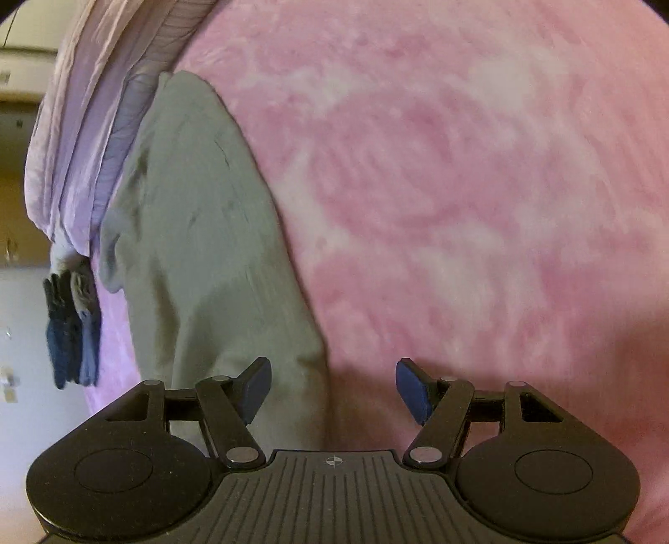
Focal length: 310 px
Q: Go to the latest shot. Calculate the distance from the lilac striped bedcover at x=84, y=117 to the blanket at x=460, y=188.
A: 25.4 inches
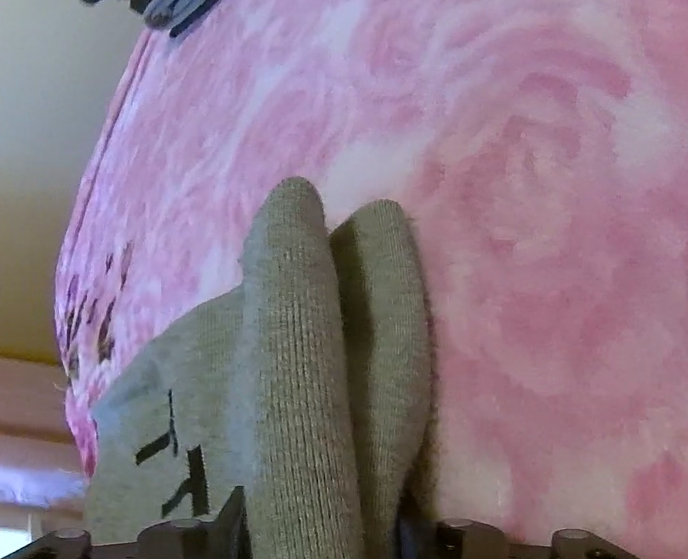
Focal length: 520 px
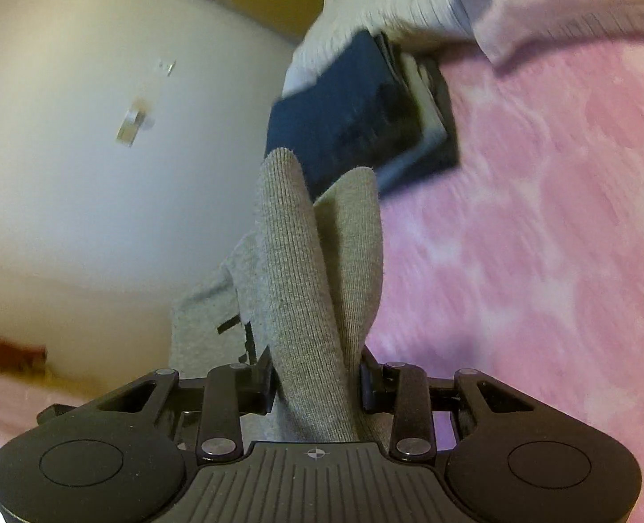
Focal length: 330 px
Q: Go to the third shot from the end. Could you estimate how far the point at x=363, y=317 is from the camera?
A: 5.8 inches
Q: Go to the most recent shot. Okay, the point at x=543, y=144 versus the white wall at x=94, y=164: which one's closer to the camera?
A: the point at x=543, y=144
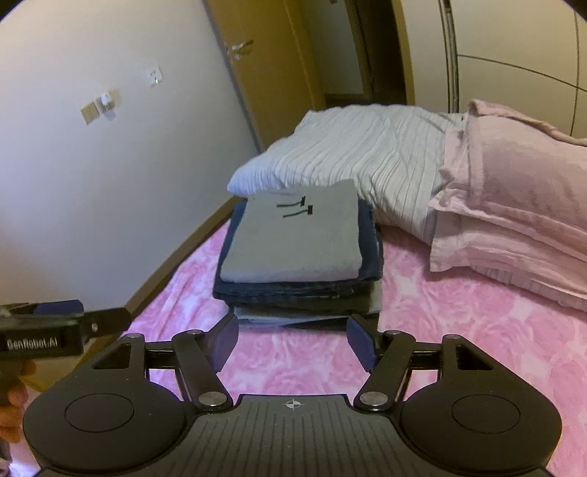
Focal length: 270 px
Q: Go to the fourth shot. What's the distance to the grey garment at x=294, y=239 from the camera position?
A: 18.2 inches
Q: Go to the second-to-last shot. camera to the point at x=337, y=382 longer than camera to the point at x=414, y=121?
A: no
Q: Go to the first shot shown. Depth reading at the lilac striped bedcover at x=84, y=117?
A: 15.4 inches
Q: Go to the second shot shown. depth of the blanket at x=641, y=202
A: 5.2 inches
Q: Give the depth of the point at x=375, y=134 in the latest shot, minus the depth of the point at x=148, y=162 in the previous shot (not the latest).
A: -20.8 inches
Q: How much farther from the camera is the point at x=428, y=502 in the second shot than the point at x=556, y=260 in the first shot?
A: 2.4 inches
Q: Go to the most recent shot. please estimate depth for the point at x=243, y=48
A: 48.8 inches
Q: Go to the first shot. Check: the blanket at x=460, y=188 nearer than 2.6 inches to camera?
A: no
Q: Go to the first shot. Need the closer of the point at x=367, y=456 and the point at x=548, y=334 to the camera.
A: the point at x=367, y=456
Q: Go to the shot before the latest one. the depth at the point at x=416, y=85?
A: 18.1 inches
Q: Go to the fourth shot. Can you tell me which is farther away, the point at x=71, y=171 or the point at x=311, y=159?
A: the point at x=71, y=171
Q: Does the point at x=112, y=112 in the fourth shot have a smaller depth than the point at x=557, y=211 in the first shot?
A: no
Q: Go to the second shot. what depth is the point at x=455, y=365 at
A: 6.5 inches
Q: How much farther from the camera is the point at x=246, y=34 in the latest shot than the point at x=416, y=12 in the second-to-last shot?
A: 31.4 inches
